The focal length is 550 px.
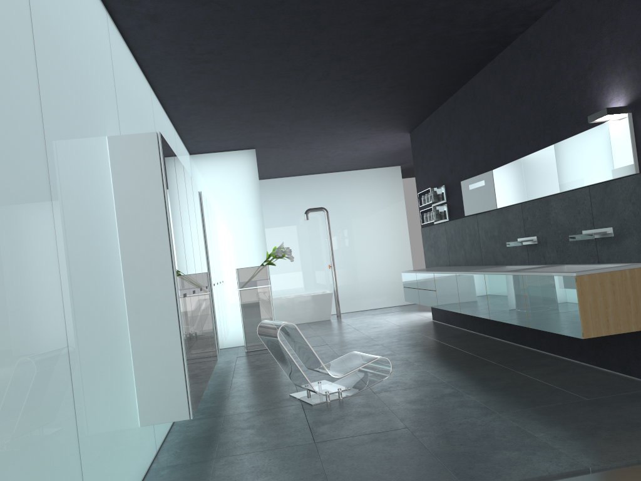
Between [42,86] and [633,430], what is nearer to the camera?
[42,86]

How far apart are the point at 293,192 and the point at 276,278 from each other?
2.32 metres

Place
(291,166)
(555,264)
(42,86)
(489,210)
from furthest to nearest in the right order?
(291,166), (489,210), (555,264), (42,86)

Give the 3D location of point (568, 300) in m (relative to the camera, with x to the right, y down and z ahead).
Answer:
(2.14, 0.41, 4.80)

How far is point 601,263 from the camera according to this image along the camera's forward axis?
213 inches

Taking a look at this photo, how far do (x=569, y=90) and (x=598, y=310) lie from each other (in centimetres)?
237

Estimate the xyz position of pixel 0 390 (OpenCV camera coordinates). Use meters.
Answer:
(-1.20, 0.52, 2.09)

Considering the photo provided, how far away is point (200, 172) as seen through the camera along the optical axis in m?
10.7

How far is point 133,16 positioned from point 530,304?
15.0ft

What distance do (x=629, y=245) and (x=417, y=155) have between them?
244 inches

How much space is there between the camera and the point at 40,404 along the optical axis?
2435mm

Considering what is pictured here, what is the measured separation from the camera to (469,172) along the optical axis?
27.7 ft

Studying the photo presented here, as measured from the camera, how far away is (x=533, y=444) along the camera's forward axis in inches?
151

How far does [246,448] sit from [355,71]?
4.77 m

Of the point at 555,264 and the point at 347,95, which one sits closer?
the point at 555,264

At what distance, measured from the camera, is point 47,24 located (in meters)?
3.14

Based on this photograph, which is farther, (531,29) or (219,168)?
(219,168)

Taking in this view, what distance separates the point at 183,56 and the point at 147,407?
371 centimetres

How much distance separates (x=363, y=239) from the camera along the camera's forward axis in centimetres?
1491

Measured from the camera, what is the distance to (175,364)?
423 cm

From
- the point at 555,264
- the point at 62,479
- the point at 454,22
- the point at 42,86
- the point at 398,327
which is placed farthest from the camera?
the point at 398,327

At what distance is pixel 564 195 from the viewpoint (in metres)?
5.96

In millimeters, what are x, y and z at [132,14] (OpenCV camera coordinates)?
(-1654, -2091, 4881)
